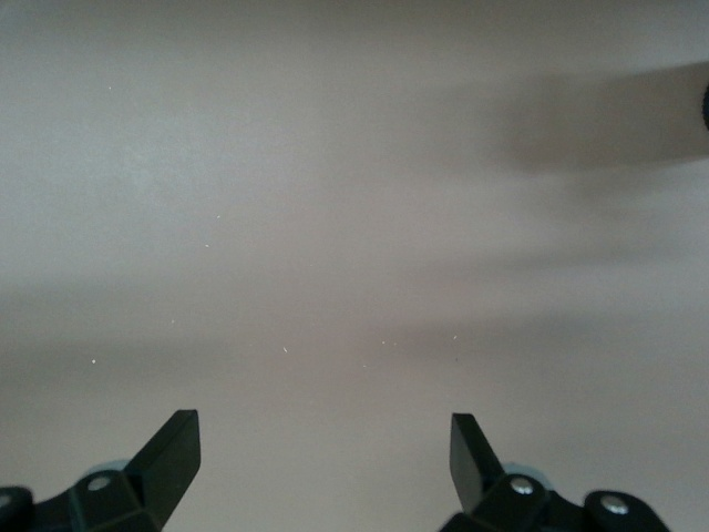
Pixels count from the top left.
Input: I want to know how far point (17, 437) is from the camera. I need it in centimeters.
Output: Close to 50.5 cm.
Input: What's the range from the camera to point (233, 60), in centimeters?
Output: Close to 44.2 cm.
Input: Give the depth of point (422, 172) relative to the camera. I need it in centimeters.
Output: 45.7 cm, roughly.
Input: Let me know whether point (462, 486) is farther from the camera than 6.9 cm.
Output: yes
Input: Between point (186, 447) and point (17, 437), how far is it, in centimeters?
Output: Estimated: 52.5 cm.
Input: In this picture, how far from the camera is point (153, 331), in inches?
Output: Around 19.1 in.
